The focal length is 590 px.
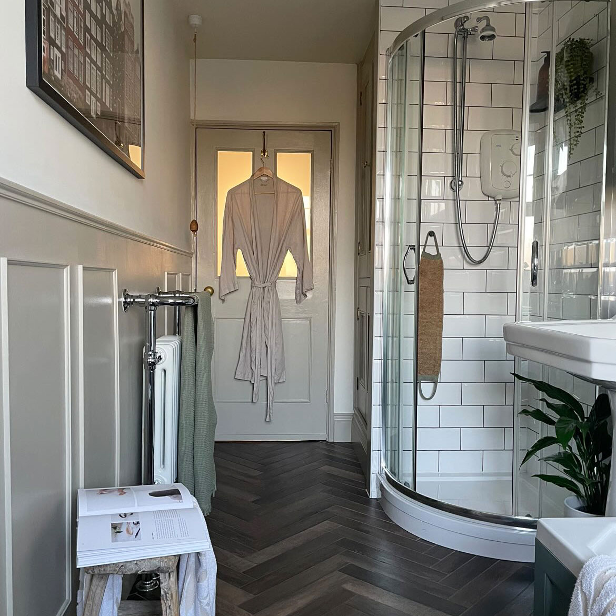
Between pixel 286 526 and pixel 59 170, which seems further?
pixel 286 526

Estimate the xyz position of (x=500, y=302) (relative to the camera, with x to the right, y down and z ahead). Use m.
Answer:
(0.84, -0.02, 2.57)

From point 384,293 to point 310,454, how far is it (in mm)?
1344

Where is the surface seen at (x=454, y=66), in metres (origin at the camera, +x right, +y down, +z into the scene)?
(0.64, -1.06, 2.58)

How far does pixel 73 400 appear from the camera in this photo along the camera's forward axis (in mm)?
1469

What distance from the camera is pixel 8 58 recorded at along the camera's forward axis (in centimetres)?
106

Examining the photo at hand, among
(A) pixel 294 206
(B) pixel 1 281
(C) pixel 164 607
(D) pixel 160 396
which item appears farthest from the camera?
(A) pixel 294 206

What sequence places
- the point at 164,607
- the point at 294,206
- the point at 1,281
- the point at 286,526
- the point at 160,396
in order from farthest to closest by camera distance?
the point at 294,206
the point at 286,526
the point at 160,396
the point at 164,607
the point at 1,281

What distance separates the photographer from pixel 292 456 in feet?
12.1

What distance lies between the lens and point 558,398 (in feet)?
6.93

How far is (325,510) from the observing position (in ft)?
9.22

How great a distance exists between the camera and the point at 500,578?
2.15 metres

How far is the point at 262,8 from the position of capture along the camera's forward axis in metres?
3.10

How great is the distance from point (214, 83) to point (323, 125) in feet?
2.50

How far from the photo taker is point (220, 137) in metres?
3.94

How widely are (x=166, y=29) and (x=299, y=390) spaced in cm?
235

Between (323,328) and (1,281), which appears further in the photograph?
(323,328)

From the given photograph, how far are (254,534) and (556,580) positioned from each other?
60.1 inches

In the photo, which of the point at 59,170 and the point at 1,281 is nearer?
the point at 1,281

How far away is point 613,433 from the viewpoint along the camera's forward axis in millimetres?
1730

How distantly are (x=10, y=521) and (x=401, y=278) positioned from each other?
6.40 feet

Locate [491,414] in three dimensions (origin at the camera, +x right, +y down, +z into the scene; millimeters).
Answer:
(830, 482, 2658)

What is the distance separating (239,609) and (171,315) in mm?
1492
